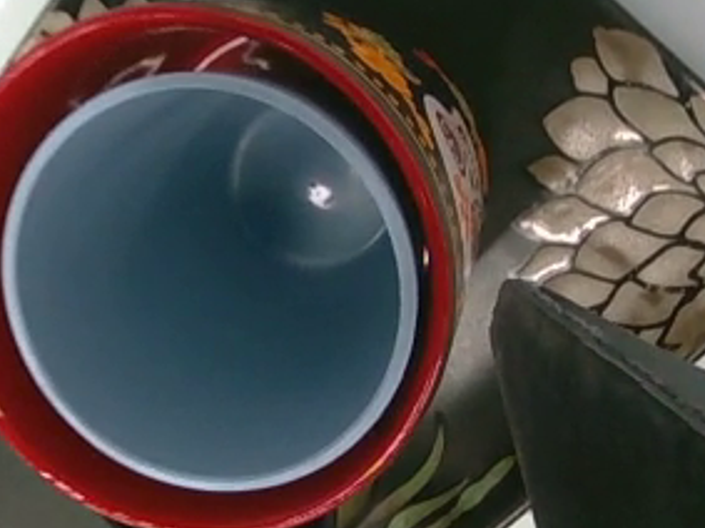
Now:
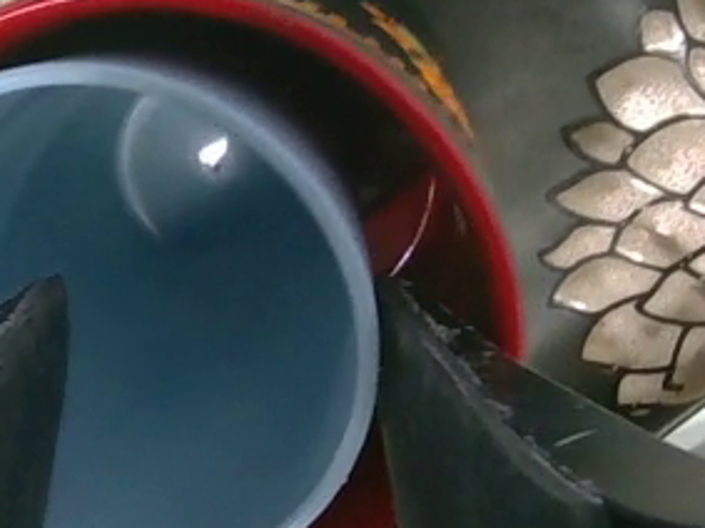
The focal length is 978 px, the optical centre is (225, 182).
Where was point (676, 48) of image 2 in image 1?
[602, 88]
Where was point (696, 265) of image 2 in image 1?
[642, 275]
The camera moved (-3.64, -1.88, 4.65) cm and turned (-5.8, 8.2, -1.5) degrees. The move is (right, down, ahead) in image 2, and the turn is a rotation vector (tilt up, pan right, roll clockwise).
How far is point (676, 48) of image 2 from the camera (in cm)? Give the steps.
Match in image 1: (602, 88)
Lens distortion: small
Without the rotation = (602, 88) rotated by (5.8, -8.2, 1.5) degrees = (456, 1)
Shift in x = 456 − 676 = -220 px
Pixels from centre = 456 − 225 = 231 px
Depth = (focal length × move right − pixels from centre × move ahead) ÷ shift = (978 × (-3.64) − 231 × 4.65) ÷ (-220) = (-3559.92 − 1074.15) ÷ (-220) = -4634.07 ÷ (-220) = 21.1 cm
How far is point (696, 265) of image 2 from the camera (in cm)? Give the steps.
Match in image 1: (642, 275)
Lens distortion: small
Without the rotation = (642, 275) rotated by (5.8, -8.2, 1.5) degrees = (482, 182)
Shift in x = 482 − 696 = -214 px
Pixels from centre = 482 − 225 = 257 px
Depth = (focal length × move right − pixels from centre × move ahead) ÷ shift = (978 × (-3.64) − 257 × 4.65) ÷ (-214) = (-3559.92 − 1195.05) ÷ (-214) = -4754.97 ÷ (-214) = 22.2 cm
